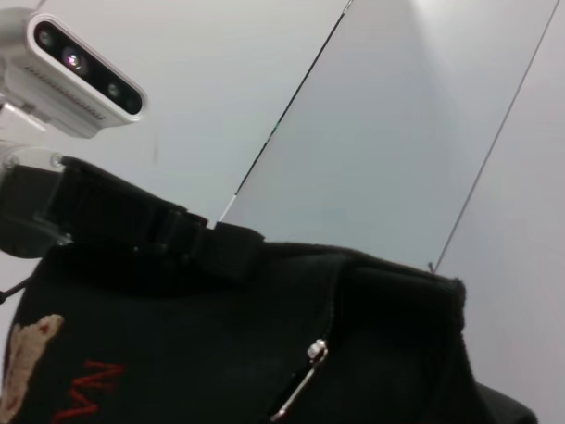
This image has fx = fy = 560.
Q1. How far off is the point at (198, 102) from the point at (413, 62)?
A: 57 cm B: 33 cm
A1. B: 33 cm

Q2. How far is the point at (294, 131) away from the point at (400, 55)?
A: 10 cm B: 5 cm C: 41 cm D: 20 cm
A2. D: 20 cm

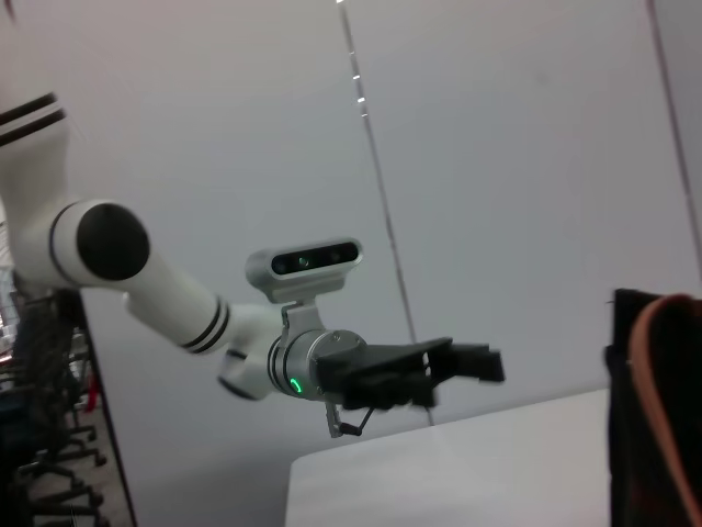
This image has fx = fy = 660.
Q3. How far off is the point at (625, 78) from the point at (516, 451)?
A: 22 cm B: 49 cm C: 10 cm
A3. B: 49 cm

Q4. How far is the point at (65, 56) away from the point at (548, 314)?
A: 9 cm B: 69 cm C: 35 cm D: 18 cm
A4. B: 69 cm

